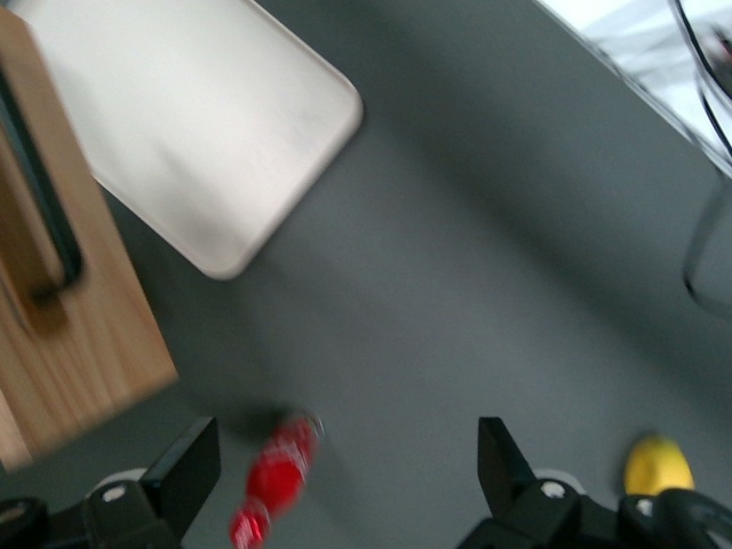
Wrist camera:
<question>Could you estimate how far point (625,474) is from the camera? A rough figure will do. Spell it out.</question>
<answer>Twenty inches</answer>
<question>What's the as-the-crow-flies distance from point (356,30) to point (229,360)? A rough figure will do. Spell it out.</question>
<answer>Sixteen inches</answer>
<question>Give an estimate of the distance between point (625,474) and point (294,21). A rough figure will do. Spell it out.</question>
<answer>Twenty-five inches</answer>
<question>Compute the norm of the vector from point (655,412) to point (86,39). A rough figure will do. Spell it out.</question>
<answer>Thirty-one inches</answer>
